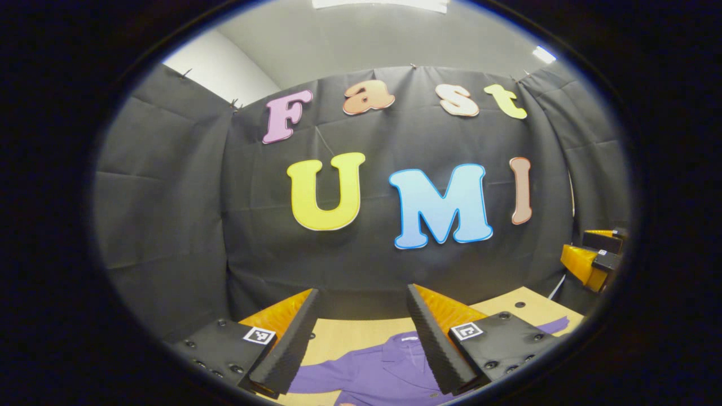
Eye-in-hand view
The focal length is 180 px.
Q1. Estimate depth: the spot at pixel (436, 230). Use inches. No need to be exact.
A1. Looks like 26 in.

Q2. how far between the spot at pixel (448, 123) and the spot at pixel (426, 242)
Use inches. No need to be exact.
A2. Around 26 in.

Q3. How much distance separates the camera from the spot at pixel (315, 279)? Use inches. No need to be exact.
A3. Depth: 28 in.

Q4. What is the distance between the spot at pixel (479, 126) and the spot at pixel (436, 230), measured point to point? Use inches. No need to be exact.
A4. I get 26 in.

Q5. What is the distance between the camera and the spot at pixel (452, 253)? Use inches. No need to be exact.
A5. I'd say 26 in.

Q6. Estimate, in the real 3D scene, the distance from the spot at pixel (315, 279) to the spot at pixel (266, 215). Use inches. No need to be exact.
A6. Straight line: 17 in.

